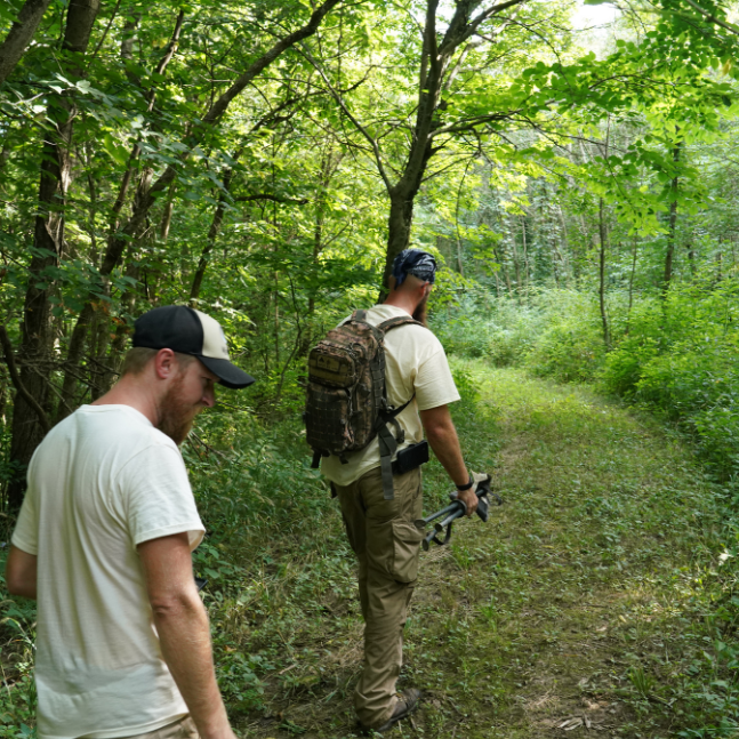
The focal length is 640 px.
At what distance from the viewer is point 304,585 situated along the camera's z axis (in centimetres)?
505

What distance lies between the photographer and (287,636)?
4.44 m

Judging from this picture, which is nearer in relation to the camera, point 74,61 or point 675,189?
point 74,61

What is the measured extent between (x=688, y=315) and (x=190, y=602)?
1229 cm

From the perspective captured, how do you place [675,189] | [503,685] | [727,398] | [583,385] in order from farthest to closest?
[583,385]
[727,398]
[675,189]
[503,685]

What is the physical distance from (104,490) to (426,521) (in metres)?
2.25

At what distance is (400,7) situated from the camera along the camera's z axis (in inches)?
293

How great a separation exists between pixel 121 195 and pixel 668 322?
10.1 meters

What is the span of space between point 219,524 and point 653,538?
3901 millimetres

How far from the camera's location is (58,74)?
3588 mm

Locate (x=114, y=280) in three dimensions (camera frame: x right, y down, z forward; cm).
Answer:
(-175, -61, 444)

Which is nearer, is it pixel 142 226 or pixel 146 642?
pixel 146 642

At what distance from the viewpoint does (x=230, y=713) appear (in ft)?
12.2

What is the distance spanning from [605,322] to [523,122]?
31.1 ft

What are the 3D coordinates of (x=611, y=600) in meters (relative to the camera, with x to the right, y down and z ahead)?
(1.78, 1.70, 4.64)

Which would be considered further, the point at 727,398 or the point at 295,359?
the point at 295,359

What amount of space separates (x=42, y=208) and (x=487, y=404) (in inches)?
339

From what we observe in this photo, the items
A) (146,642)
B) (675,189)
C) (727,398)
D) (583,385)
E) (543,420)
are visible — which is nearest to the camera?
(146,642)

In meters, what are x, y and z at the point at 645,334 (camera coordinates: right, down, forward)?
(5.66, -0.72, 12.91)

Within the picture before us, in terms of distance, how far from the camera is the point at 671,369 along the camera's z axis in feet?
34.5

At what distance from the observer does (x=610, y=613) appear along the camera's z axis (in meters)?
4.45

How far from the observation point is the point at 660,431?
30.5ft

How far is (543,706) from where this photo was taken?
3.59 meters
